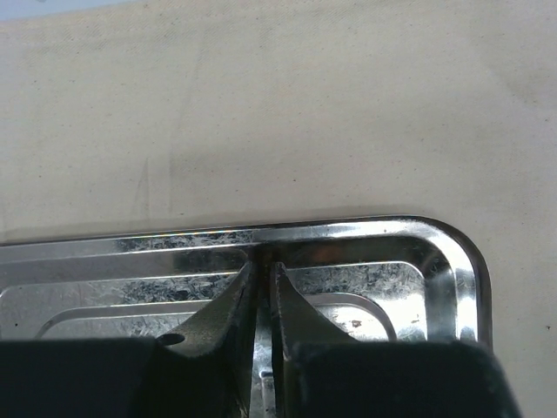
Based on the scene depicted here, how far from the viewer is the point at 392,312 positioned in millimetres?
147

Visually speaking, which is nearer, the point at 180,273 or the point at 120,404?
the point at 120,404

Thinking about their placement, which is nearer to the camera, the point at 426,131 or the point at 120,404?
the point at 120,404

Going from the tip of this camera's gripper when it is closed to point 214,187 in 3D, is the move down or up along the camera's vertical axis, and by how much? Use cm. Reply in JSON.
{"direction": "up", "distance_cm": 3.5}

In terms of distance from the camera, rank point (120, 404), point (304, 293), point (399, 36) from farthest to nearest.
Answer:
point (399, 36), point (304, 293), point (120, 404)

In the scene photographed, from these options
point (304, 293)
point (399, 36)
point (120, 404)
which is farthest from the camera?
point (399, 36)

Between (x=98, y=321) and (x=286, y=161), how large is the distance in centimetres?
11.2

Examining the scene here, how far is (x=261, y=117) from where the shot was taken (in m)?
0.142

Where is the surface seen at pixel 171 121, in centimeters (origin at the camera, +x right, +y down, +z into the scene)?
(-4.8, -3.8, 14.4)

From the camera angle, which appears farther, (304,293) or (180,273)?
(180,273)

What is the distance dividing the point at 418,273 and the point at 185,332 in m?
0.103

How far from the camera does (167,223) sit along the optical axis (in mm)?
148

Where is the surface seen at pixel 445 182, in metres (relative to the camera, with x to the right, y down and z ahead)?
(0.067, -0.012, 0.141)

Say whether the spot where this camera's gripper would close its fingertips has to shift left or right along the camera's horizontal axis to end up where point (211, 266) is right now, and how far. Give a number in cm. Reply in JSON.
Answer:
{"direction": "left", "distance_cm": 2.4}

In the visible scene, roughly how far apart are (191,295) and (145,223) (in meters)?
0.038

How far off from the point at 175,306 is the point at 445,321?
0.118m

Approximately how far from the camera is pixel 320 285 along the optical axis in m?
0.147

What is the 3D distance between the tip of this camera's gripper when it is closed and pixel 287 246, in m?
0.014

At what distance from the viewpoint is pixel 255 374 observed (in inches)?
5.57

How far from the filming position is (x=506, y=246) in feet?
0.466

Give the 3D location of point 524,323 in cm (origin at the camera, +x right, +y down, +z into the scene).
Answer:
(10.4, 4.8, 14.5)

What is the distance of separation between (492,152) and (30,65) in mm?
200

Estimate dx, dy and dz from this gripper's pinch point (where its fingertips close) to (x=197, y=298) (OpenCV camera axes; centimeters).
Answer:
(-3.0, 1.4, 0.2)

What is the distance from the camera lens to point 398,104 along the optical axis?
0.139m

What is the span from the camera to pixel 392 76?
138 mm

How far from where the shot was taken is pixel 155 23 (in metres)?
0.141

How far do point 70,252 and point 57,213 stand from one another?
18 mm
